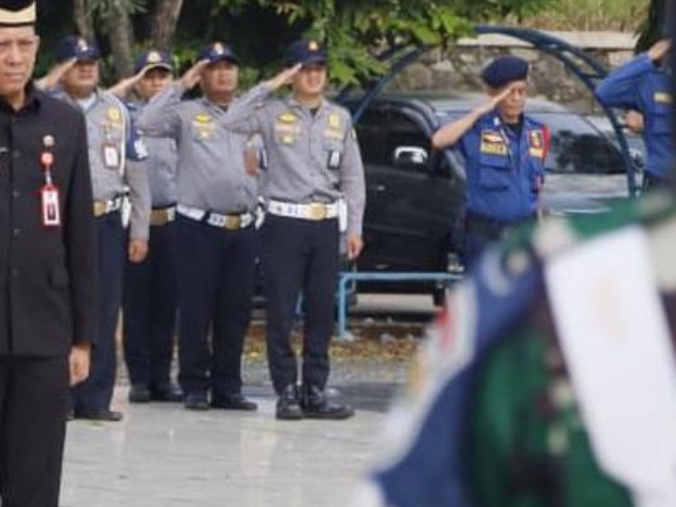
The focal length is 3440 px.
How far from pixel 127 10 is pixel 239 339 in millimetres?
4127

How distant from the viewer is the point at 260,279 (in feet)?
68.6

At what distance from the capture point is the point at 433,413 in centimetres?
211

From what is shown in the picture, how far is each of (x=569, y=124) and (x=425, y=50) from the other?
1383 mm

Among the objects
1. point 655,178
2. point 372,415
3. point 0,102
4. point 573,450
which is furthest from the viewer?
point 372,415

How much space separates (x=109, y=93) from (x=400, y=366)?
398 centimetres

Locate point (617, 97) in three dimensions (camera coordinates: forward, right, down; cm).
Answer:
(1634, 133, -74)

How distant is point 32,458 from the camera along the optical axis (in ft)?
31.6

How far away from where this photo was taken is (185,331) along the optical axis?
64.6 ft

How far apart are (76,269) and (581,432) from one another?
798cm

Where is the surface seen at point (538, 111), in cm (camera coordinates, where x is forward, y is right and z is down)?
(2520, 147, -104)

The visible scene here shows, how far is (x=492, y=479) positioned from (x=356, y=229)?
17.5 metres

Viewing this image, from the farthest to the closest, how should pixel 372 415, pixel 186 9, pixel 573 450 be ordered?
pixel 186 9 → pixel 372 415 → pixel 573 450

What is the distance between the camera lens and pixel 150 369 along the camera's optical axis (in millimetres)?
20073

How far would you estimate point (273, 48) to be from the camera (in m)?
24.6

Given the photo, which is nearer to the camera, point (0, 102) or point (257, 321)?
point (0, 102)

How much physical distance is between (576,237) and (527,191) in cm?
1641

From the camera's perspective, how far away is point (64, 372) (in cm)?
983

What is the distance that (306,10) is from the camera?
940 inches

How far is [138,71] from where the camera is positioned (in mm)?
20578

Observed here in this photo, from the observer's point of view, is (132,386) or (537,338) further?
(132,386)

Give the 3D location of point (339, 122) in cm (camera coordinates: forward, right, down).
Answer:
(1948, 1, -74)

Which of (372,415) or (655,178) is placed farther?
(372,415)
